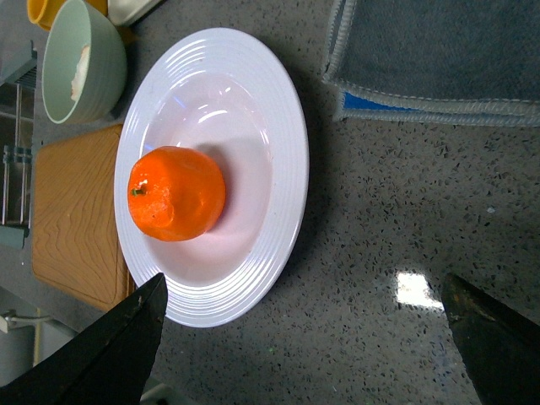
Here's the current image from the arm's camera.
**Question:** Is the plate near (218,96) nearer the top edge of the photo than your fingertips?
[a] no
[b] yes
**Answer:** [b] yes

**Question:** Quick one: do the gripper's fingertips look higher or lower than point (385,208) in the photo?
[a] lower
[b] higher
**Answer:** [a] lower

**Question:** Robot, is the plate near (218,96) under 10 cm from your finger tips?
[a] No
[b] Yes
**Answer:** [a] No

